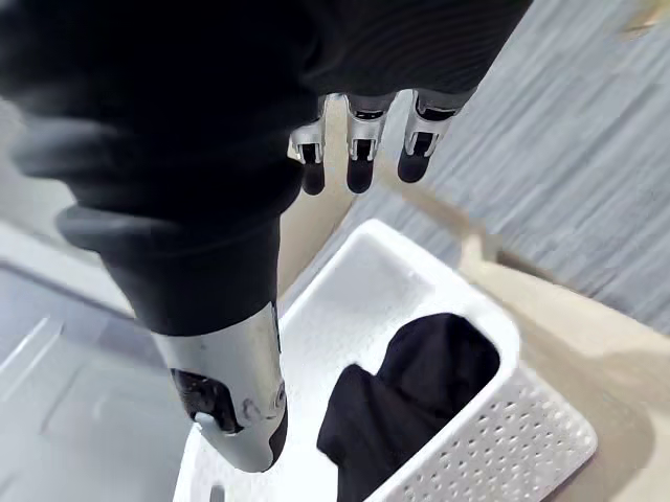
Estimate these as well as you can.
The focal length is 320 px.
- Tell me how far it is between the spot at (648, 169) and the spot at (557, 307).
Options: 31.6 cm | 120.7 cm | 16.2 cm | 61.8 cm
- 61.8 cm
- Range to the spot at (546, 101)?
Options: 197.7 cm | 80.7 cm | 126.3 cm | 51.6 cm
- 80.7 cm
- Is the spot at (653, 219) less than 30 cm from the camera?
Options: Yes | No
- No
